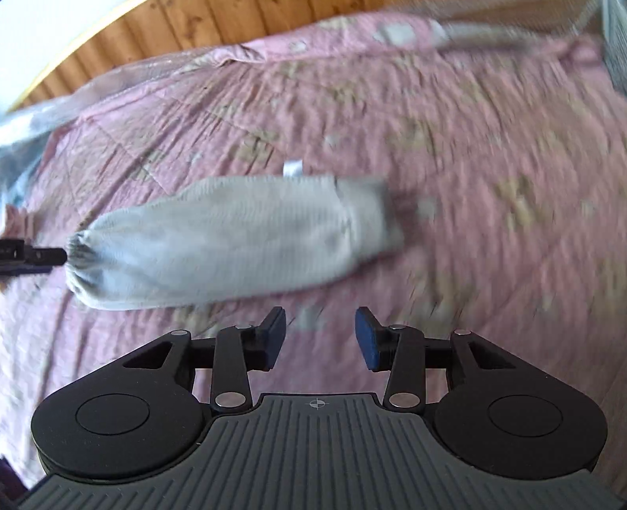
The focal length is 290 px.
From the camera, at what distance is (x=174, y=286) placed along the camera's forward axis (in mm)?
237

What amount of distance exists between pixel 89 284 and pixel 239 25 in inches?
19.76

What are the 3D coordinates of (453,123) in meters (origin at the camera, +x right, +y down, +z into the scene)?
(0.149, -0.141, 0.269)

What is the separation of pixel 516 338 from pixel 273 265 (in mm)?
189

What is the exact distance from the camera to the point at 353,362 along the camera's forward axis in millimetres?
184

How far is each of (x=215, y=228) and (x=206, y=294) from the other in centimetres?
6.1

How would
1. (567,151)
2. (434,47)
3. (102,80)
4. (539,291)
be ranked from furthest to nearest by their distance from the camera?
(102,80), (434,47), (567,151), (539,291)

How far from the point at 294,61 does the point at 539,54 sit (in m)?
0.454

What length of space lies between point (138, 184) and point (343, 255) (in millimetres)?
307

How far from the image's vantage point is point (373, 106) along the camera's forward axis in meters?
0.308

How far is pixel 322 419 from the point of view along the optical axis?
0.053 m

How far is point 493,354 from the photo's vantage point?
0.072m

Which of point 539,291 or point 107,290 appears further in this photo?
point 107,290

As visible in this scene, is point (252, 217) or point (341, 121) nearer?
point (252, 217)

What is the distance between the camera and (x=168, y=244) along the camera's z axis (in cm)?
25.5

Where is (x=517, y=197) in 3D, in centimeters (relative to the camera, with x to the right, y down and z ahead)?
(17.8, -5.0, 21.1)

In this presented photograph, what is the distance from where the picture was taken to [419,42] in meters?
0.347

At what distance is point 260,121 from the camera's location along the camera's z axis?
337mm

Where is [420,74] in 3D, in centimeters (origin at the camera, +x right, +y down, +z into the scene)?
(14.4, -24.5, 32.8)

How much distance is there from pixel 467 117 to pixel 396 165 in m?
0.119

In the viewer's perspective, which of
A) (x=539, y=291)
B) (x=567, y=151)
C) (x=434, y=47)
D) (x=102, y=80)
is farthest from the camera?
(x=102, y=80)

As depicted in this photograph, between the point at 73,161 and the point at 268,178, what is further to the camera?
the point at 73,161

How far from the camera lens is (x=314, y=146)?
0.956ft
